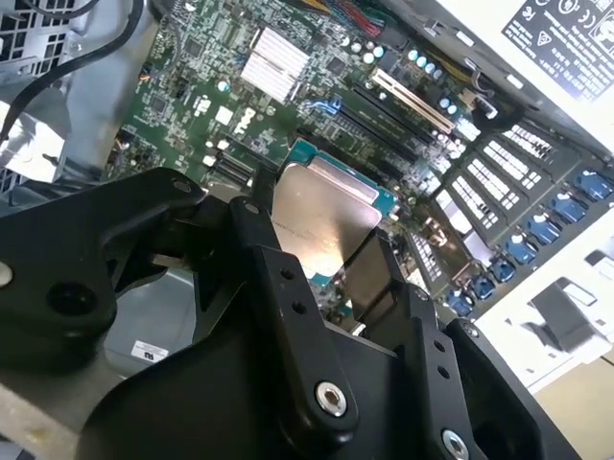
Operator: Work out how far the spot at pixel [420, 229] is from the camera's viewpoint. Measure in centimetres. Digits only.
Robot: 36.8
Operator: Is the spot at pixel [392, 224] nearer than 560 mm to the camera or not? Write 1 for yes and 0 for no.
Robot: 1
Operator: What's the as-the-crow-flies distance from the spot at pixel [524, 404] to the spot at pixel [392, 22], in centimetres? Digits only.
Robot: 28.4
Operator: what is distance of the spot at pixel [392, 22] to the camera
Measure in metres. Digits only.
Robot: 0.290
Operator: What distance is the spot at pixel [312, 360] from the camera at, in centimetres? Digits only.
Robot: 6.7
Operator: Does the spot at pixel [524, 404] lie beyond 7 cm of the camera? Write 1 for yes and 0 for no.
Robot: 1
